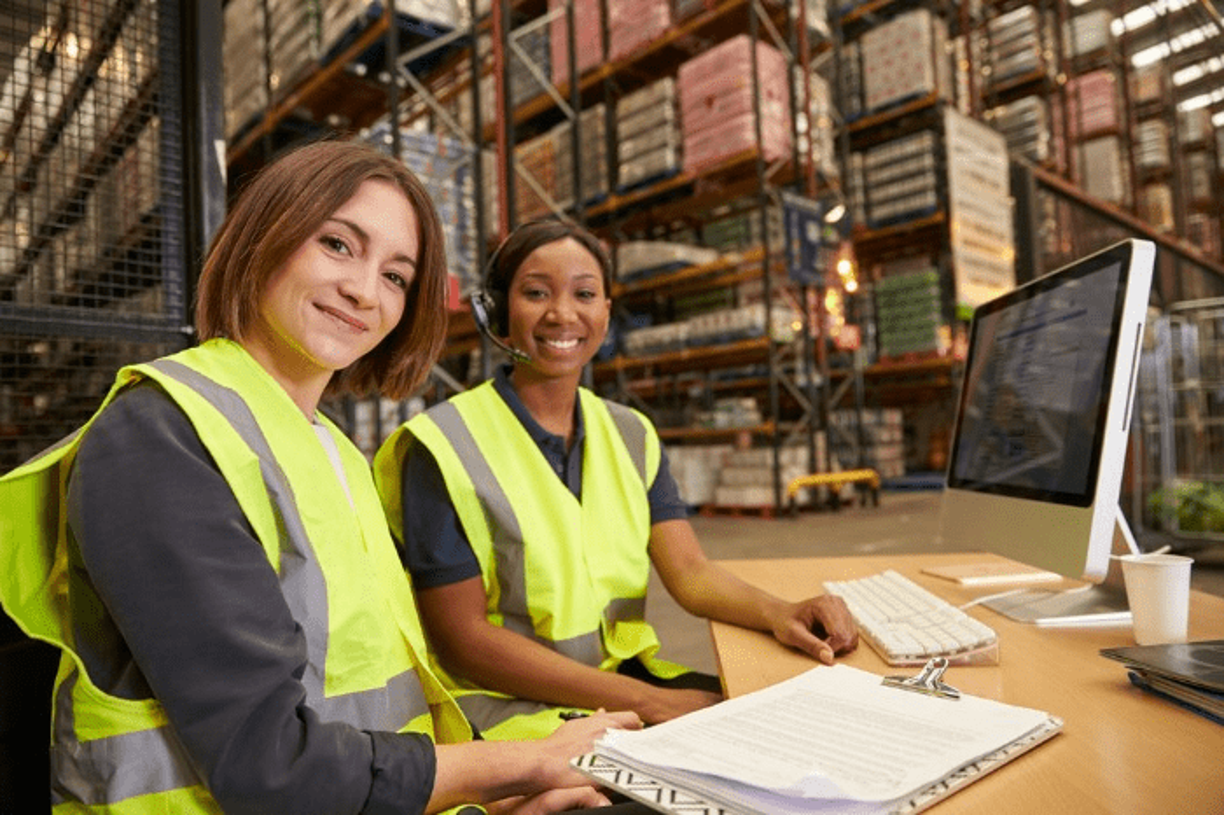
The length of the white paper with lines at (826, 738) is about 0.4 m.
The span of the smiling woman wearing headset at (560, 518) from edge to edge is 0.4 m.
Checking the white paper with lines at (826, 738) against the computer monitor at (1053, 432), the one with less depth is the white paper with lines.
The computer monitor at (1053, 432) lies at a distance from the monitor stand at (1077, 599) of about 0.2 m.
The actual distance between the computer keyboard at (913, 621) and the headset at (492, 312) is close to 0.7 m.
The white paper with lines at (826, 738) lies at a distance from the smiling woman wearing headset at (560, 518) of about 0.6 m.
